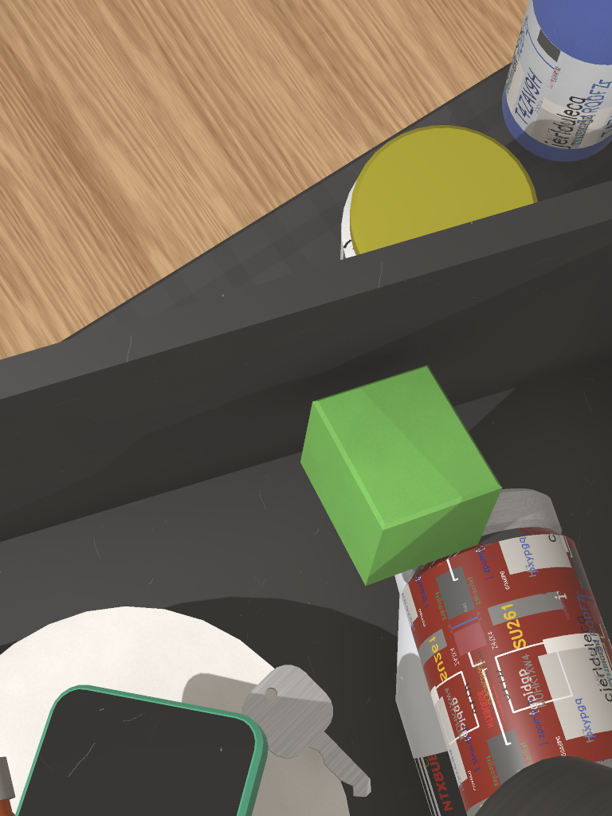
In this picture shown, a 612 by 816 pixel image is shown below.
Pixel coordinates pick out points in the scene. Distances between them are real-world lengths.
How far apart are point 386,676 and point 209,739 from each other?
18.6 cm

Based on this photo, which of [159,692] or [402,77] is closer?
[159,692]

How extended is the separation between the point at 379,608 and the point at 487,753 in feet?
0.451

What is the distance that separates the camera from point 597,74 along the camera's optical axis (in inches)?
21.54

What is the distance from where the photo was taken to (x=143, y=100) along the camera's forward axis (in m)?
1.527

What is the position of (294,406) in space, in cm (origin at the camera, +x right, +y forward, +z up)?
(-0.4, 51.4, 0.0)

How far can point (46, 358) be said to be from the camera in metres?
0.392

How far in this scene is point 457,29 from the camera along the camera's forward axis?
60.58 inches

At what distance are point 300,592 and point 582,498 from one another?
0.416ft

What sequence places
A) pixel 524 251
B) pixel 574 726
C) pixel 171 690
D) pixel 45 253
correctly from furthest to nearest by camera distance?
pixel 45 253
pixel 171 690
pixel 574 726
pixel 524 251

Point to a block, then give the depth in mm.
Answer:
(398, 473), 449 mm

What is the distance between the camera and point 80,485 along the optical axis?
53.6cm

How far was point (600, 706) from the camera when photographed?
0.460m

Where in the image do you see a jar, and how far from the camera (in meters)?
[512,649], 0.465 meters

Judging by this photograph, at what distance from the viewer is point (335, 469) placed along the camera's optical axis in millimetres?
463

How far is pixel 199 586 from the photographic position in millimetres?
595

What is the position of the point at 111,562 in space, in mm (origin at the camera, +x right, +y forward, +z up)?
(-83, 597, -66)

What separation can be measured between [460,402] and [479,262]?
0.681 ft

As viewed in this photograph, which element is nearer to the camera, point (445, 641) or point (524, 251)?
point (524, 251)
